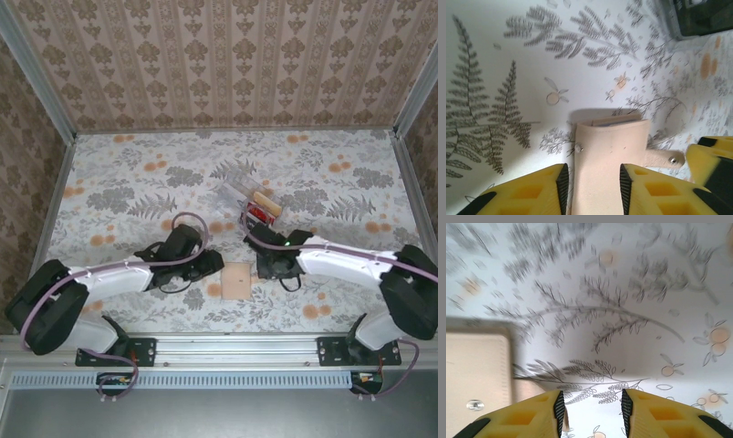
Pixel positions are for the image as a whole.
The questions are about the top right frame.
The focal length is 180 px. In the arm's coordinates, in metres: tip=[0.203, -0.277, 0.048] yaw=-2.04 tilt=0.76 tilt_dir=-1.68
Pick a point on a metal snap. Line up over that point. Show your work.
Metal snap: pixel (674, 159)
Going straight down, the gripper lands at: (560, 150)
Error right in the image ≈ 0.111 m
Error up in the image ≈ -0.035 m
Image right, in the arm's axes = (cos(yaw), sin(yaw)) = (cos(-2.04), sin(-2.04)) = (-0.452, -0.892)
Image up, in the arm's axes = (-sin(yaw), cos(yaw)) = (0.892, -0.452)
Move = error right × image right + error up × image up = 0.111 × (-0.452, -0.892) + (-0.035) × (0.892, -0.452) = (-0.081, -0.083) m
Target = tip + move = (0.203, -0.277) + (-0.081, -0.083) = (0.122, -0.360) m
Length of the move = √((-0.081)² + (-0.083)²) = 0.116 m
Lined up before moving (within 0.02 m)? 0.116 ≥ 0.02, so no
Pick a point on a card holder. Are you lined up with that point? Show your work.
Card holder: pixel (610, 152)
Going straight down, the gripper lands at: (560, 150)
Error right in the image ≈ 0.036 m
Error up in the image ≈ -0.009 m
Image right, in the arm's axes = (cos(yaw), sin(yaw)) = (cos(-2.04), sin(-2.04)) = (-0.452, -0.892)
Image up, in the arm's axes = (-sin(yaw), cos(yaw)) = (0.892, -0.452)
Move = error right × image right + error up × image up = 0.036 × (-0.452, -0.892) + (-0.009) × (0.892, -0.452) = (-0.024, -0.028) m
Target = tip + move = (0.203, -0.277) + (-0.024, -0.028) = (0.179, -0.305) m
Length of the move = √((-0.024)² + (-0.028)²) = 0.037 m
Lined up (within 0.02 m)? 0.037 ≥ 0.02, so no
